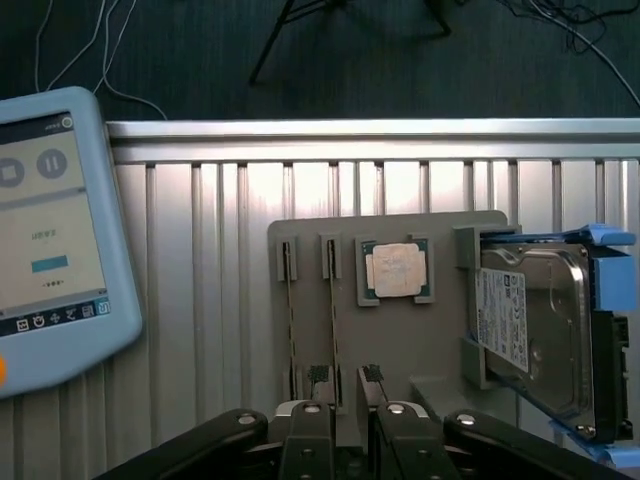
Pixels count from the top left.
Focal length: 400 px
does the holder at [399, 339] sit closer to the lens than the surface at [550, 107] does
yep

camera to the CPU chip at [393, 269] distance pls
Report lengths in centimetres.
32.3 centimetres

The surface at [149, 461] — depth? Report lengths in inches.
3.1 inches

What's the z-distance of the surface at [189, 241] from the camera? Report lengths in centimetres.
34.2 centimetres

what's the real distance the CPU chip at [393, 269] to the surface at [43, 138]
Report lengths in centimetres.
30.0 centimetres

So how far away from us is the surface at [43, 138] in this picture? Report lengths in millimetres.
311 millimetres

